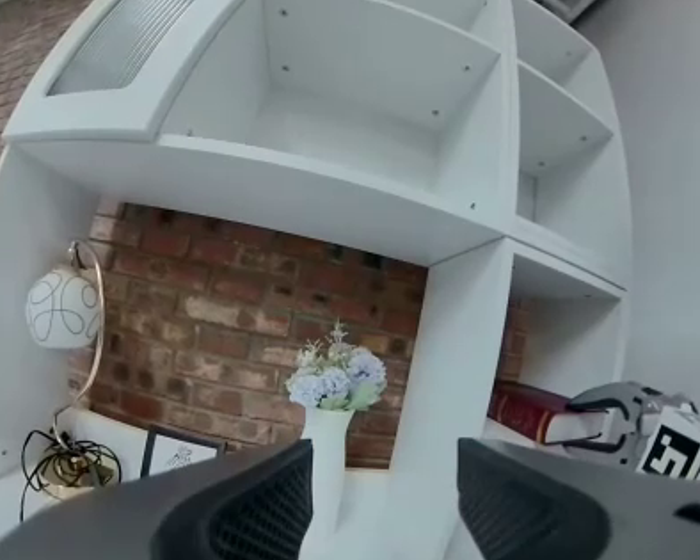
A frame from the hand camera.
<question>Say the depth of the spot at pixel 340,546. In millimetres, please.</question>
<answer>I'd say 317 mm.</answer>
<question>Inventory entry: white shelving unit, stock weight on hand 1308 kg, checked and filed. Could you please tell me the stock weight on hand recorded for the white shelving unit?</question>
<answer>1308 kg</answer>
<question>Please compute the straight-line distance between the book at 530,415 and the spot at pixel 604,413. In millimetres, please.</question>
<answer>Estimated: 146 mm.</answer>
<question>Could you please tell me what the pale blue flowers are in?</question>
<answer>The pale blue flowers are in a tall white vase.</answer>
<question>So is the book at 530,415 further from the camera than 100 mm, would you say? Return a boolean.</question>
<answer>true</answer>
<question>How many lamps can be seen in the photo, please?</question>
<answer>There is one lamp in the photo.</answer>
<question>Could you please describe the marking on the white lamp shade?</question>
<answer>Dark, curling looped lines</answer>
